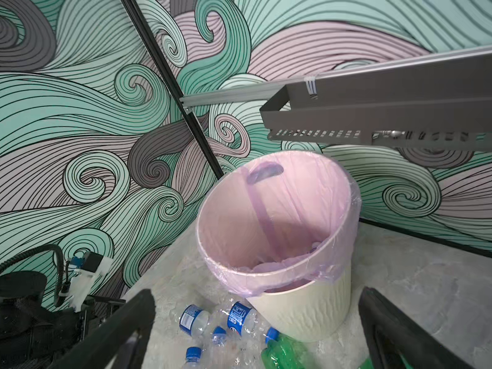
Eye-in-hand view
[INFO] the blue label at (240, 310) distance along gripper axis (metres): 0.240
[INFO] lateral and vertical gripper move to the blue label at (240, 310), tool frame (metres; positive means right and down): [-0.032, 0.376]
